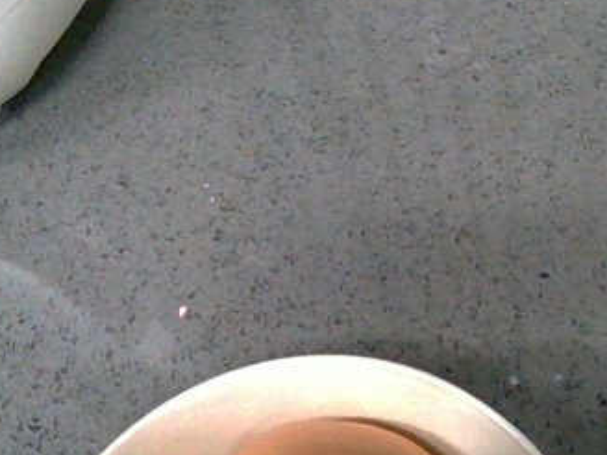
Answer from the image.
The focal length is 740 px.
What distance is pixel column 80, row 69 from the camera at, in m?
0.336 m
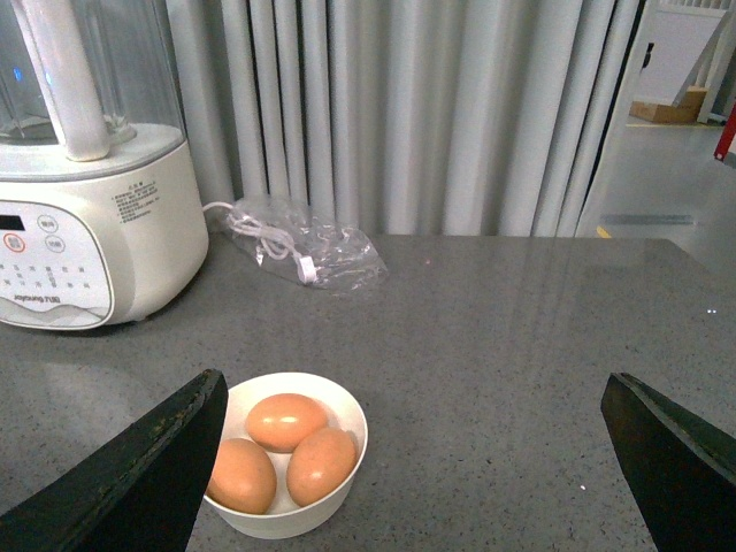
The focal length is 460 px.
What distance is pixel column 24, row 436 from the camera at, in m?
0.362 m
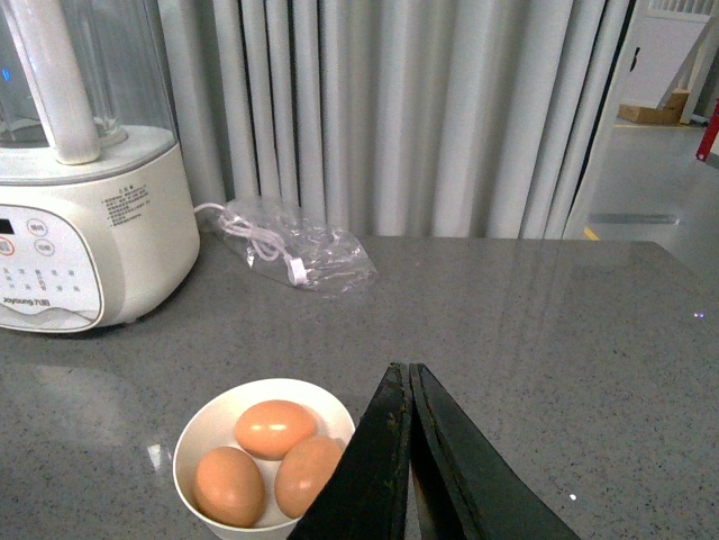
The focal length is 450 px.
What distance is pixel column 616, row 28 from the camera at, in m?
0.533 m
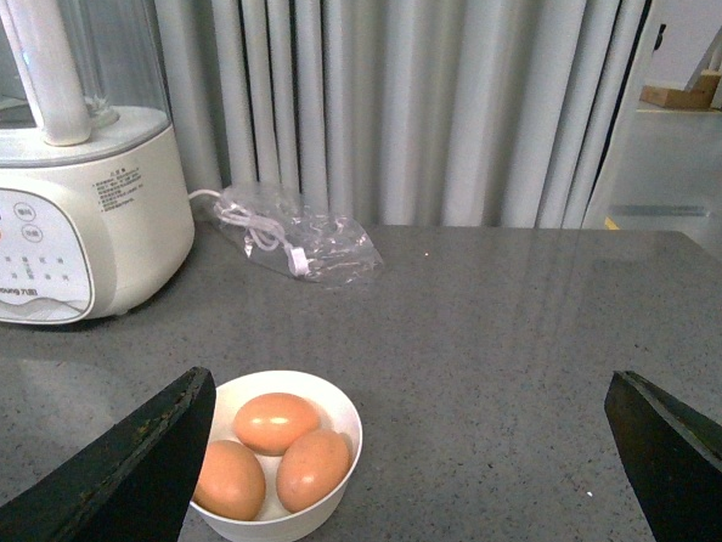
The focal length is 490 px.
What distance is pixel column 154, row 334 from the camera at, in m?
0.469 m
